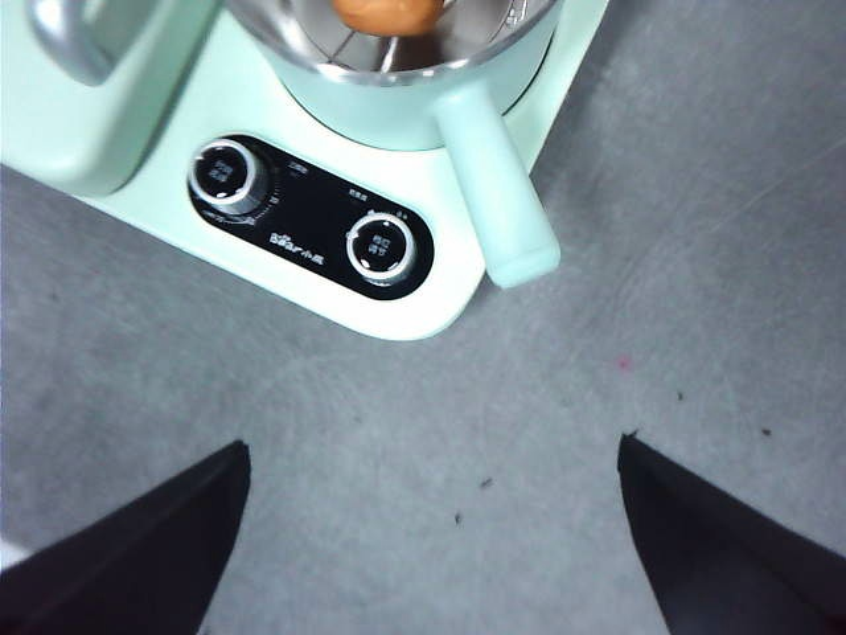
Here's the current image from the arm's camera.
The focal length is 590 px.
Left or right of the claw is the orange-brown potato? Use a full sentence.
=> The lateral correction needed for the orange-brown potato is to the left.
how far ahead along the gripper direction is the pot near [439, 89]
In centimetres, please. Roughly is fine. Use a full sentence.
=> The forward distance from the fingertips along the gripper's pointing direction to the pot is 15 cm.
which direction should the robot hand go, and how much, to face the pot straight on
In centimetres, please. Roughly is fine. Use a full sentence.
=> Aiming the tool tip at the pot without moving forward requires 0 cm right and 7 cm up.
